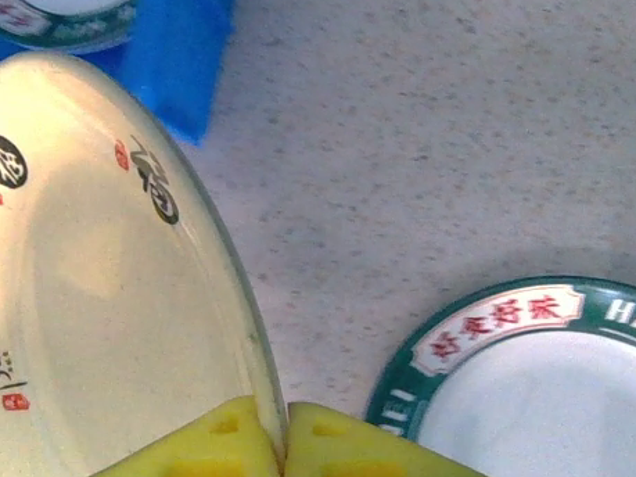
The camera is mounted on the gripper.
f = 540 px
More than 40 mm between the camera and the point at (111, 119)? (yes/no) Yes
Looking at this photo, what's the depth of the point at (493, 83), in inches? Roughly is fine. 11 in
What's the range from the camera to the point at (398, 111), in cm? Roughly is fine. 28 cm
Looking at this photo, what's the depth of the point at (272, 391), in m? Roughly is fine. 0.08 m
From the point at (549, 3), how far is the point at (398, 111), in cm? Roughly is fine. 9 cm
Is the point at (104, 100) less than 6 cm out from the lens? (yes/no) No
